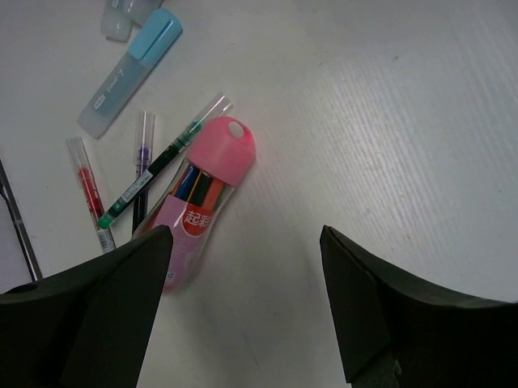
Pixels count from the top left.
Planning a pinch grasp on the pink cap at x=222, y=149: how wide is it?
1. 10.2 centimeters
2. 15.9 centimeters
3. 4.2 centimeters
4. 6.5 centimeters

3

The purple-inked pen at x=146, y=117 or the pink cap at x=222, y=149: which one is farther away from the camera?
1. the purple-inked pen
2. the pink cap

1

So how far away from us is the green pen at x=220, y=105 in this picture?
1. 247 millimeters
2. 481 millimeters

1

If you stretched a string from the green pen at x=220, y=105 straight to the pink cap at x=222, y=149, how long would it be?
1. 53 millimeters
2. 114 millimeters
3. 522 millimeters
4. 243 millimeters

1

